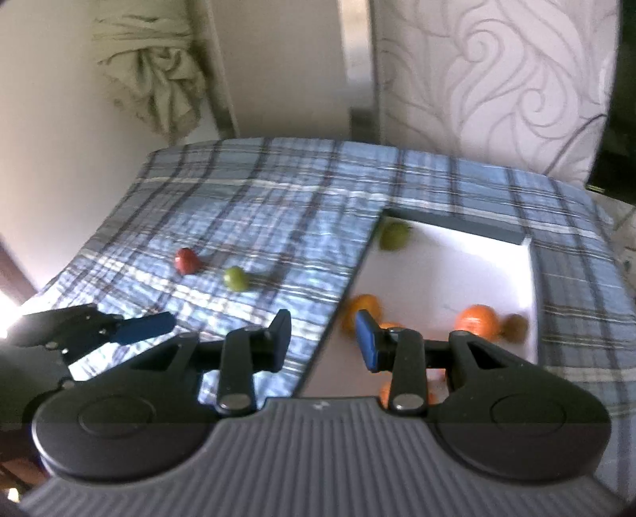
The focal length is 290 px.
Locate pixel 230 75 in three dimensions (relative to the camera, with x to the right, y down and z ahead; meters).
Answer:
(-0.204, -0.373, 0.555)

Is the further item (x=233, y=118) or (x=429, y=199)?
(x=233, y=118)

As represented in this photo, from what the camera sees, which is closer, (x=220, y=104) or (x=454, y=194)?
(x=454, y=194)

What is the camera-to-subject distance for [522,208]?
35.3 centimetres

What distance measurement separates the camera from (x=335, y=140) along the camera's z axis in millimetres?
476

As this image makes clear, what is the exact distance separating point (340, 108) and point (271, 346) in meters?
0.542

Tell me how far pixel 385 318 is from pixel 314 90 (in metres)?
0.466

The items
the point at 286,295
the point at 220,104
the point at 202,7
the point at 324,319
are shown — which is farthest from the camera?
the point at 220,104

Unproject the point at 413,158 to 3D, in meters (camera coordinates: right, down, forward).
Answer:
(0.146, -0.139, 0.445)

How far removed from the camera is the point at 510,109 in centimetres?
44.9

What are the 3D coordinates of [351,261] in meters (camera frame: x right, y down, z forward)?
(0.032, 0.018, 0.319)

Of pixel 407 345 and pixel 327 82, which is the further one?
pixel 327 82

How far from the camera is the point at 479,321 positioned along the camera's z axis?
0.667 ft

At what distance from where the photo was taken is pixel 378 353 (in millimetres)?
92

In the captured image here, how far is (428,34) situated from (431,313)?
0.486 m

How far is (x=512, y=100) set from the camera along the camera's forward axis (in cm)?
43.4

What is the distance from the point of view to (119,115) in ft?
1.637

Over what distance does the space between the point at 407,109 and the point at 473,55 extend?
7.23 inches

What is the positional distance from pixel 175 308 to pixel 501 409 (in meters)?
0.321

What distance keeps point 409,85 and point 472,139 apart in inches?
6.69

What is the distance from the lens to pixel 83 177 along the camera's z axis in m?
0.469

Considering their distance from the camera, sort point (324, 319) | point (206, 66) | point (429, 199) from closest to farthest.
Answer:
point (324, 319)
point (429, 199)
point (206, 66)

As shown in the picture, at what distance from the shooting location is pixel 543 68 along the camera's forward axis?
1.184 feet
